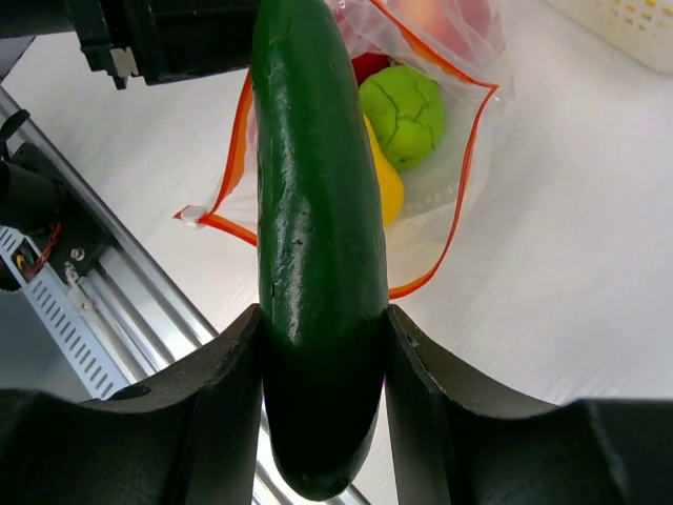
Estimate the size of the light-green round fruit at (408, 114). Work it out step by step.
Real size ~ 6.7 cm
Edge pixels: (386, 68), (427, 155)
Size in pixels = sqrt((427 - 386)**2 + (155 - 68)**2) = 96 px
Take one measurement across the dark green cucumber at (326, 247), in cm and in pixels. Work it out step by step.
Real size ~ 3.9 cm
Edge pixels: (257, 251), (384, 245)
Size in pixels = sqrt((384 - 257)**2 + (251 - 245)**2) = 127 px
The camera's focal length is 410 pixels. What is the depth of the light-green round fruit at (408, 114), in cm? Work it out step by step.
Depth = focal length * real size / size in pixels = 410 * 6.7 / 96 = 28.6 cm
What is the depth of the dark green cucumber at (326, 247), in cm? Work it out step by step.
Depth = focal length * real size / size in pixels = 410 * 3.9 / 127 = 12.6 cm
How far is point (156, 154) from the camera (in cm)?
42.5
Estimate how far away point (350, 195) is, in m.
0.121
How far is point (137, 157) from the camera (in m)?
0.433
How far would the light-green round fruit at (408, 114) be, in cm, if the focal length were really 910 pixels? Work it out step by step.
Depth = focal length * real size / size in pixels = 910 * 6.7 / 96 = 63.5 cm
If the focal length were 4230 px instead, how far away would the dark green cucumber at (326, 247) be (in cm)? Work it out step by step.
Depth = focal length * real size / size in pixels = 4230 * 3.9 / 127 = 129.9 cm
